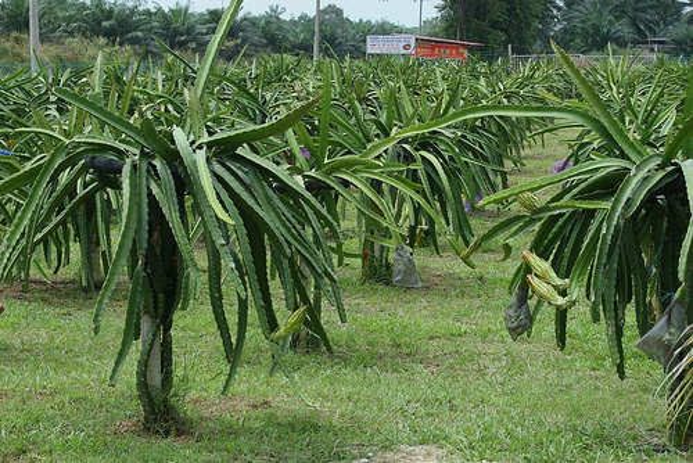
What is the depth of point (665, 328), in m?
3.154
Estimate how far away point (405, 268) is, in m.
6.758
